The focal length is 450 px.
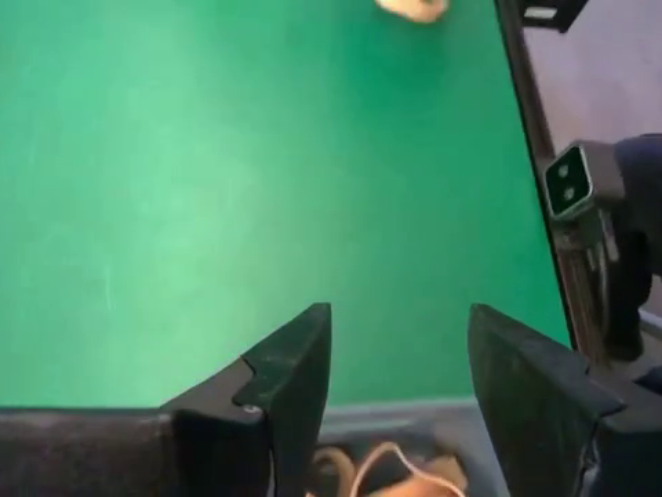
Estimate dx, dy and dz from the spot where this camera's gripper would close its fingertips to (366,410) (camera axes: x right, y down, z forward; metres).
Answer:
(-0.003, 0.035, 0.043)

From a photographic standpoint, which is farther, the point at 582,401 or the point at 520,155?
the point at 520,155

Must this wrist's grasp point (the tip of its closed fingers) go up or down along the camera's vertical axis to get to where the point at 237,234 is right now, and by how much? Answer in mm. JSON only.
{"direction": "up", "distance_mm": 30}

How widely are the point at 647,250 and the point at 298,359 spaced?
818mm

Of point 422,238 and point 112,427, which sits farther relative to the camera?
point 422,238

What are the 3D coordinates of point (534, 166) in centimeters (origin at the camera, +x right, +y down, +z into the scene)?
(16.4, -6.6, 35.3)

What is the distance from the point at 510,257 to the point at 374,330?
0.12 m

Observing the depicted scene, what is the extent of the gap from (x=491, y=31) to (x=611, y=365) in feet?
0.99

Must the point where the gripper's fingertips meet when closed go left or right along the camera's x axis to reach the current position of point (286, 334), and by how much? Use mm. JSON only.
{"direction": "left", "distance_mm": 24}

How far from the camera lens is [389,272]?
1.000 ft

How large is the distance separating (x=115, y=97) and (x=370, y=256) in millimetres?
222

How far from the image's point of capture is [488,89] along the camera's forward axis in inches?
14.85

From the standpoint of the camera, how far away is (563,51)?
4.903 feet

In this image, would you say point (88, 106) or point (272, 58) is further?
point (272, 58)

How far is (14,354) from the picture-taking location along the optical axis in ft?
0.86

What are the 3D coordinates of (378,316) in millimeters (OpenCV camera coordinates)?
(32, 45, 292)

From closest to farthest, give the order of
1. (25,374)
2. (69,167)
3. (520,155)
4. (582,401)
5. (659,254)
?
(582,401)
(25,374)
(69,167)
(520,155)
(659,254)

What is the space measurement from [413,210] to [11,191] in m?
0.27

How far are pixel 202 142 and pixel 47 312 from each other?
0.15m

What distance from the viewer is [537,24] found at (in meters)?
0.65

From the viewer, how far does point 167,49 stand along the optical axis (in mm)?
359

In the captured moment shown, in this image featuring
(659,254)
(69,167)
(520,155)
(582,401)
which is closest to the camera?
(582,401)

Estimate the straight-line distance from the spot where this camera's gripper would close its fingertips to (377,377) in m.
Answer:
0.18

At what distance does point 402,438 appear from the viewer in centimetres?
21.9

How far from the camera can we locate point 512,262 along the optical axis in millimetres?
317

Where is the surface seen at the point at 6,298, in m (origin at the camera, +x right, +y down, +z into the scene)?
(-0.195, 0.030, 0.275)

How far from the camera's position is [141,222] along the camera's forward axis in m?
0.30
